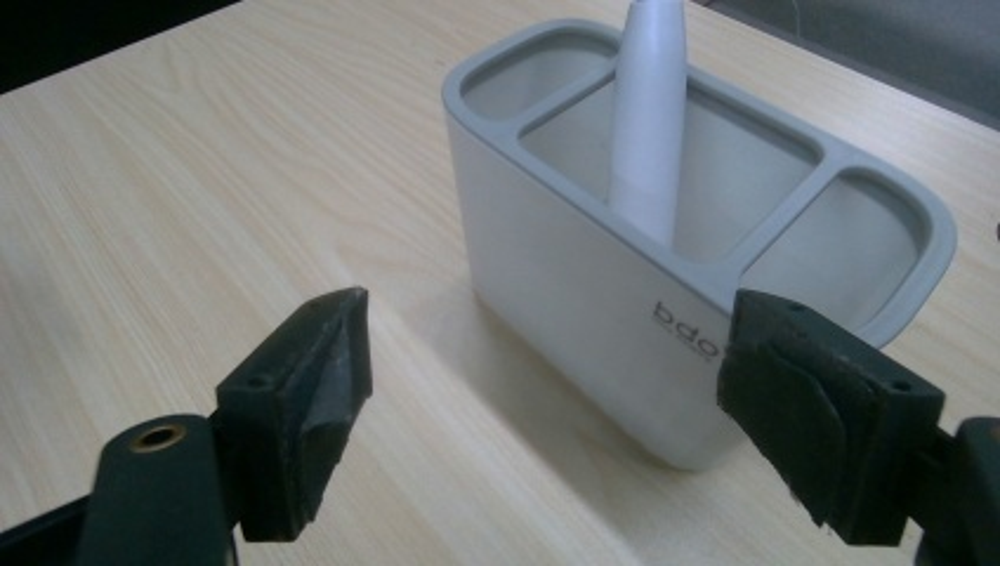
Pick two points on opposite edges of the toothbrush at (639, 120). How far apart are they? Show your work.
Actual span ≈ 2.3 cm
Edge pixels: (613, 119), (683, 124)
Span in pixels = √((683 − 613)² + (124 − 119)²) = 70 px
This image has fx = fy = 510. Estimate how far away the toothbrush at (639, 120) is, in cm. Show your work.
Distance = focal length × actual span ÷ span in pixels = 510 × 2.3 ÷ 70 = 16.8 cm
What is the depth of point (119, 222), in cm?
28.5
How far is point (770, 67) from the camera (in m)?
0.358
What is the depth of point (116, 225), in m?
0.284
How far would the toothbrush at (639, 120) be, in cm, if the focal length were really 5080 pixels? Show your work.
Distance = focal length × actual span ÷ span in pixels = 5080 × 2.3 ÷ 70 = 166.9 cm
